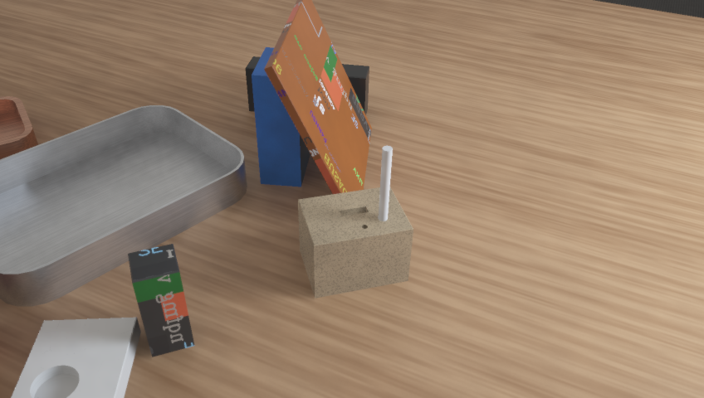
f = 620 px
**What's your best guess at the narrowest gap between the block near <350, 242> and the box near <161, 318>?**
84 mm

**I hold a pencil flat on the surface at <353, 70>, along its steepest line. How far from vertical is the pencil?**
90 degrees

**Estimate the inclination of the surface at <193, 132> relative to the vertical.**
0 degrees

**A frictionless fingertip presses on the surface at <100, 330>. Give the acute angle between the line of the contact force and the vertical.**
0 degrees

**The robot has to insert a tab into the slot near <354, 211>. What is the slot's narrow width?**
6 mm

